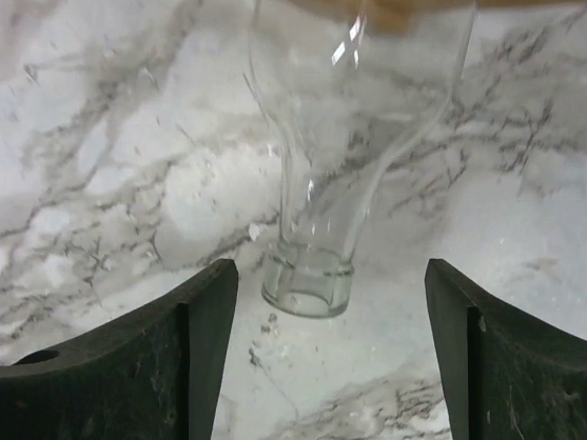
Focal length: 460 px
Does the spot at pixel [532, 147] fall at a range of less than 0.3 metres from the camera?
Yes
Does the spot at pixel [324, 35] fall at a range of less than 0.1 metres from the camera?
No
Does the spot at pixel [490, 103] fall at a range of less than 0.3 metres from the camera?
Yes
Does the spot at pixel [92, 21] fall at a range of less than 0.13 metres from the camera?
No
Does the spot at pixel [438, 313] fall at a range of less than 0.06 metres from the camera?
No
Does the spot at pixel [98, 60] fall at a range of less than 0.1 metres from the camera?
No
